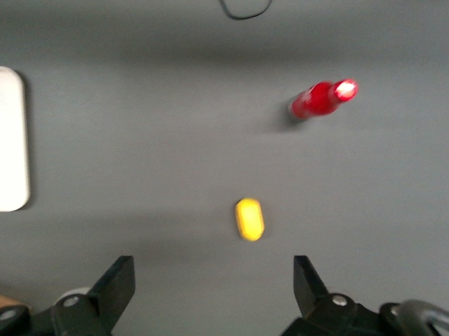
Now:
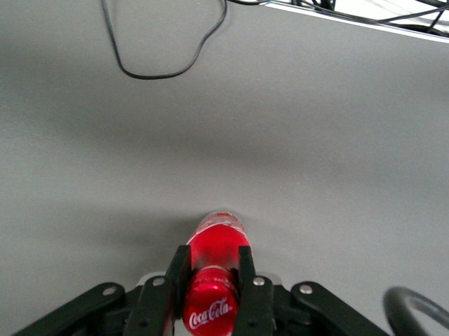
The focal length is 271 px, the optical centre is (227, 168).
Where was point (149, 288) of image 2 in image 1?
on the gripper
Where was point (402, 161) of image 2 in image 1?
[404, 45]
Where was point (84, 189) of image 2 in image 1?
[220, 92]
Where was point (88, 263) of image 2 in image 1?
[230, 133]
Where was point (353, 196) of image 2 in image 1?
[375, 72]
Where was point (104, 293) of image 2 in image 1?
on the gripper
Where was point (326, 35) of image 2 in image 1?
out of view
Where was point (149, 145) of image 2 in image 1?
[252, 60]
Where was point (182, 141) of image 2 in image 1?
[270, 54]
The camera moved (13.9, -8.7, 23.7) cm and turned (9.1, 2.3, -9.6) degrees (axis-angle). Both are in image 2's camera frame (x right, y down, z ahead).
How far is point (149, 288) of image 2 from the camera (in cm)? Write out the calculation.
Same point in image 1: it moves with the camera, so can't triangulate
Depth ≈ 10.4 cm
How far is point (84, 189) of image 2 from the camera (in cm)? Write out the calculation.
Same point in image 1: (220, 92)
Lens distortion: small
With the camera's turn undone = (220, 92) rotated by (-9.1, -2.3, 9.6) degrees = (218, 136)
Disparity in x = 218 - 84 = 134 px
Pixels from centre = 218 - 227 = -9 px
Depth = (focal length × move right - pixels from centre × move ahead) / disparity = (271 × 13.9 - (-9) × 23.7) / 134 = (3766.9 - (-213.3)) / 134 = 3980.2 / 134 = 29.7 cm
